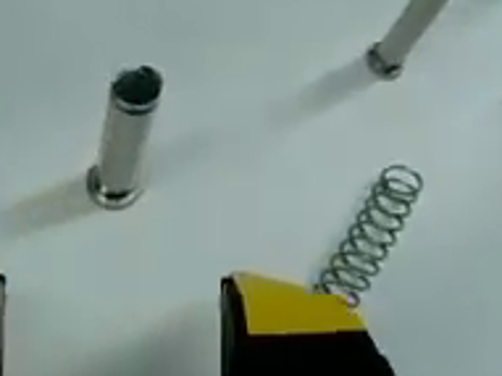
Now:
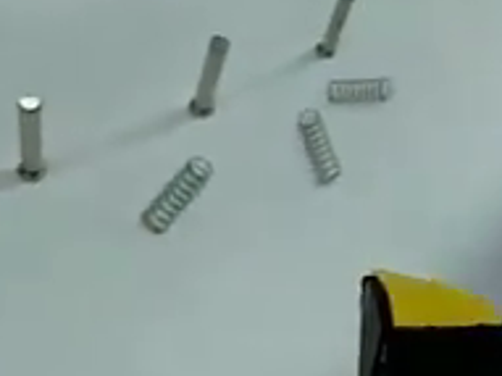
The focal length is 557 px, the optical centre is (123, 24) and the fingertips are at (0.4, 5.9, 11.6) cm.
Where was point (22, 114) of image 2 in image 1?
[119, 103]
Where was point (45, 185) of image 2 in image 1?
[143, 206]
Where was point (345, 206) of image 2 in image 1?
out of view
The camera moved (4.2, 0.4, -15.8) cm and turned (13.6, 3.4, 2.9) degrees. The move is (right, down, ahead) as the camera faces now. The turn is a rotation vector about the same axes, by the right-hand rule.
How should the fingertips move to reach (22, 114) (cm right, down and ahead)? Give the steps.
Match in image 1: (119, 103)
Lens distortion: small
Corrected for the turn = (119, 103) rotated by (-13.6, -3.4, -2.9) degrees = (92, 247)
Parallax in y = 247 - 114 = 133 px
Pixels from centre = 247 - 24 = 223 px
Depth = (focal length × move down - pixels from centre × move ahead) / parallax = (557 × 0.4 - 223 × (-15.8)) / 133 = (222.8 - (-3523.4)) / 133 = 3746.2 / 133 = 28.2 cm
Right of the camera = (x - centre x) × depth / focal length = (22 - 123) × 28.2 / 557 = -5.1 cm
Down from the camera = (y - centre y) × depth / focal length = (114 - 24) × 28.2 / 557 = 4.6 cm
Offset = (right, down, depth) - fingertips = (-5.1, 4.6, 28.2) - (0.4, 5.9, 11.6) = (-5.5, -1.3, 16.6) cm
If I closed now, would that point be between the fingertips? no
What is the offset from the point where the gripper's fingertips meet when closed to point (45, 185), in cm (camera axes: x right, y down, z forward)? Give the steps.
Match in image 1: (143, 206)
Lens distortion: small
Corrected for the turn = (143, 206) rotated by (-13.6, -3.4, -2.9) degrees = (124, 367)
Parallax in y = 367 - 185 = 182 px
Pixels from centre = 367 - 24 = 343 px
Depth = (focal length × move down - pixels from centre × move ahead) / parallax = (557 × 0.4 - 343 × (-15.8)) / 182 = (222.8 - (-5419.4)) / 182 = 5642.2 / 182 = 31.0 cm
Right of the camera ≈ -4.5 cm
Down from the camera ≈ 9.3 cm
Offset = (right, down, depth) - fingertips = (-4.5, 9.3, 31.0) - (0.4, 5.9, 11.6) = (-4.9, 3.4, 19.4) cm
If I closed now, would that point be between the fingertips? no
